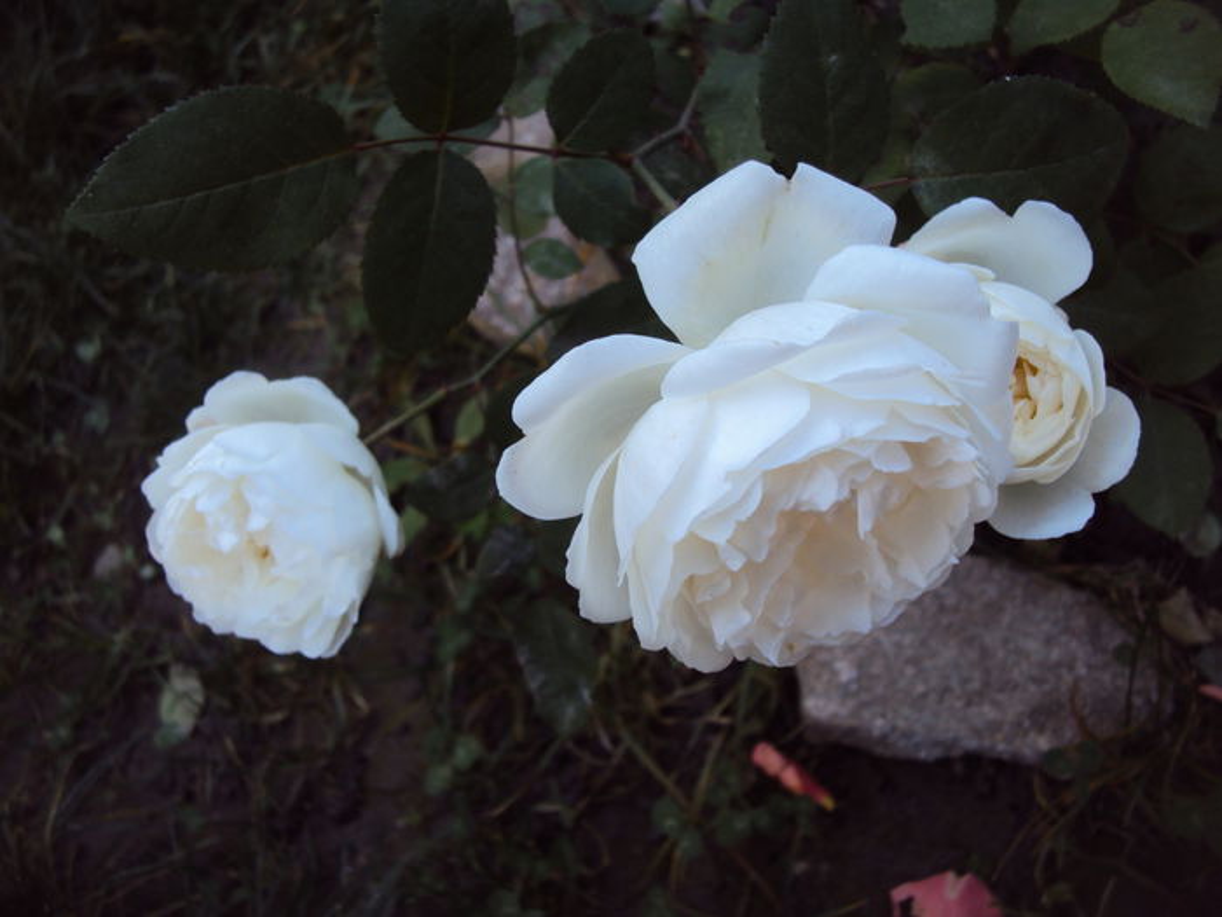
Which one is less deep in the scene, the gray rock @ (976, 673) or the rose petal @ (751, 243)? -> rose petal
Which one is less deep in the scene, the large white rose bloom @ (770, 428) or the green leaf @ (224, 180)? -> large white rose bloom
Which one is less deep in the scene, the surface at (713, 505) or the surface at (411, 206)? -> surface at (713, 505)
depth from camera for the surface at (1184, 89)
Report lengths in millimeters. Roughly is fine. Digits only. -> 416
